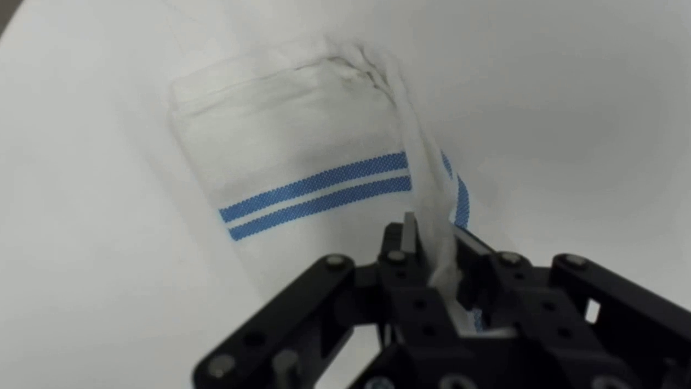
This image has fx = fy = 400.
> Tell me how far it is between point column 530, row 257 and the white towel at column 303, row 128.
16.6cm.
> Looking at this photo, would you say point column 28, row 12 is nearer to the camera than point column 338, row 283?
Nope.
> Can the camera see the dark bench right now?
Nope.
